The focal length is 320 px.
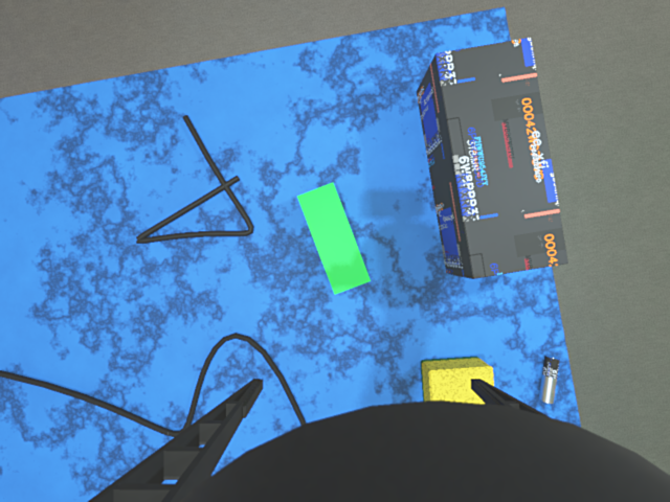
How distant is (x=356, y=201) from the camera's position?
0.372 m

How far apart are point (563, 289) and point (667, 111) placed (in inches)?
25.93

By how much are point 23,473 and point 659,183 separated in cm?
161.3

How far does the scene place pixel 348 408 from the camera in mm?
371

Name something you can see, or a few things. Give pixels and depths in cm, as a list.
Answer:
- battery [549, 379]: 35.8 cm
- block [333, 238]: 33.8 cm
- box [490, 161]: 29.8 cm

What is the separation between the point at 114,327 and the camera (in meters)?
0.372

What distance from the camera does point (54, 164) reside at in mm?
373

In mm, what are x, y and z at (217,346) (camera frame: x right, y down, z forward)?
(-134, 109, 365)

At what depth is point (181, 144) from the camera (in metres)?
0.372

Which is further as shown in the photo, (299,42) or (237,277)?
(299,42)

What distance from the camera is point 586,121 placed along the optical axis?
1030 mm

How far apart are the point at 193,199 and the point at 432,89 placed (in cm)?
28.5

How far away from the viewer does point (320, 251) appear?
13.31 inches

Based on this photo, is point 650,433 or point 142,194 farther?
point 650,433

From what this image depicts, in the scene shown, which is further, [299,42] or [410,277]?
[299,42]

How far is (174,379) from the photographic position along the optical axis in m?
0.372

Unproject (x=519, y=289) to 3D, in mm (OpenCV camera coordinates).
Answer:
(213, 44, 371)

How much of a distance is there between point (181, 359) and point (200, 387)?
39mm
